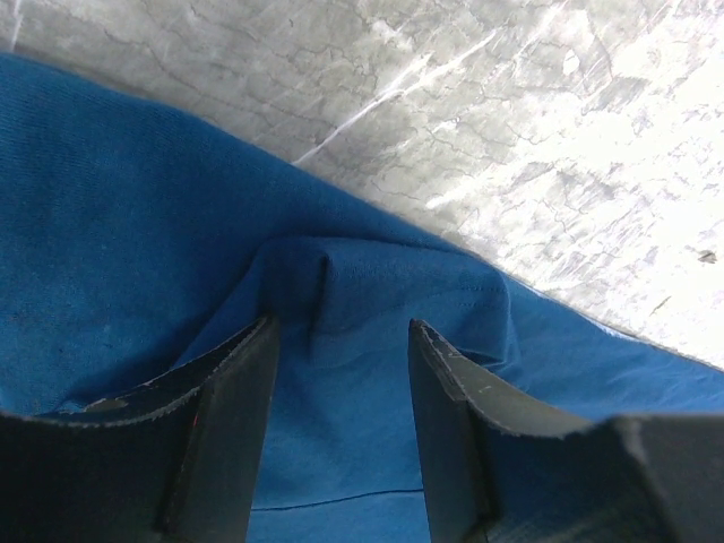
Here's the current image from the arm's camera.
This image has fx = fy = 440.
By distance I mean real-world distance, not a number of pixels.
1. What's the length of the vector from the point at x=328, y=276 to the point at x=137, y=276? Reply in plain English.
Straight-line distance, the point at x=328, y=276 to the point at x=137, y=276: 0.057 meters.
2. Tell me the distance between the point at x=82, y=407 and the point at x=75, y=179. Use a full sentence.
The point at x=82, y=407 and the point at x=75, y=179 are 0.080 meters apart.
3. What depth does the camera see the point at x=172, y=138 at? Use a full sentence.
The range from the camera to the point at x=172, y=138 is 0.108 meters.
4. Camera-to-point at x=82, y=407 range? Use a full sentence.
The range from the camera to the point at x=82, y=407 is 0.142 meters.
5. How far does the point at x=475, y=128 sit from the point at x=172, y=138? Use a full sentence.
The Euclidean distance from the point at x=172, y=138 to the point at x=475, y=128 measures 0.095 meters.
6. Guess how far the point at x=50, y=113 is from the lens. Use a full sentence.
The picture puts the point at x=50, y=113 at a depth of 0.094 meters.
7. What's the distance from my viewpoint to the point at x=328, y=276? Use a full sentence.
From where the picture was taken, the point at x=328, y=276 is about 0.143 meters away.
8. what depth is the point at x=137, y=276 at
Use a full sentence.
The camera's distance to the point at x=137, y=276 comes out to 0.128 meters.
